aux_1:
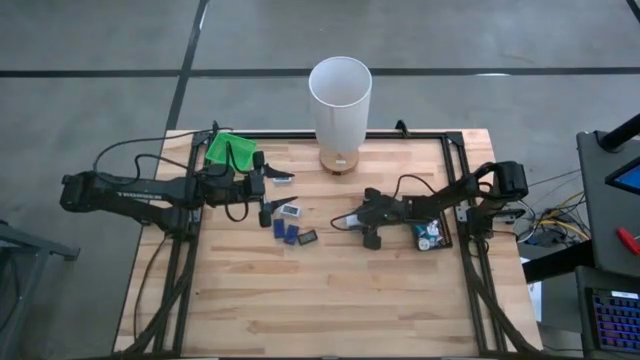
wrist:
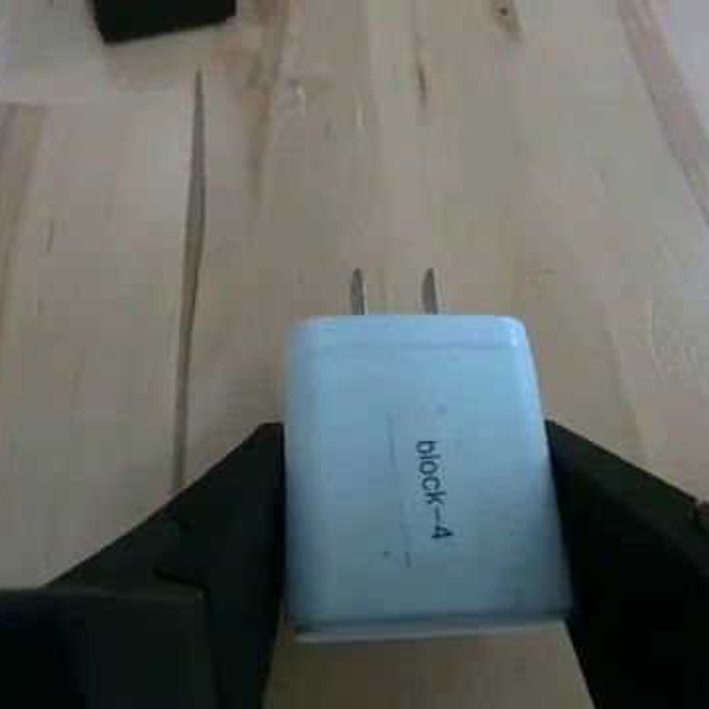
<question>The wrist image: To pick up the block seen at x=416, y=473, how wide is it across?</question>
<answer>0.037 m</answer>
